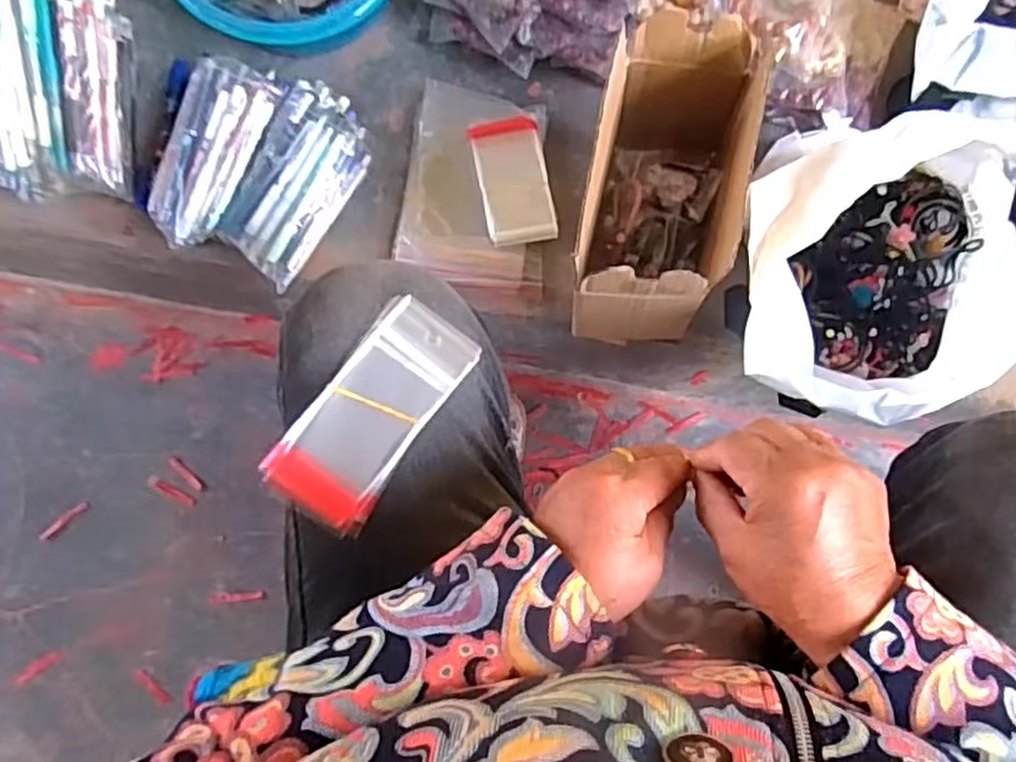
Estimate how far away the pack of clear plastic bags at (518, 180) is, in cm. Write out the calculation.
Edges: (500, 118), (524, 245)
True size ≈ 12.5 cm
Size in pixels = √((524 - 500)² + (245 - 118)²) = 129 px
Focal length ≈ 710 px
Depth = focal length · true size / size in pixels = 710 · 12.5 / 129 = 68.8 cm
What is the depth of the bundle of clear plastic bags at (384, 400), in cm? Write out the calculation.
Edges: (441, 317), (299, 510)
True size ≈ 13.0 cm
Size in pixels = √((441 - 299)² + (510 - 317)²) = 240 px
Depth = focal length · true size / size in pixels = 710 · 13.0 / 240 = 38.5 cm
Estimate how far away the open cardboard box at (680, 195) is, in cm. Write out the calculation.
Edges: (684, 10), (626, 345)
True size ≈ 28.9 cm
Size in pixels = √((684 - 626)² + (345 - 10)²) = 340 px
Depth = focal length · true size / size in pixels = 710 · 28.9 / 340 = 60.4 cm
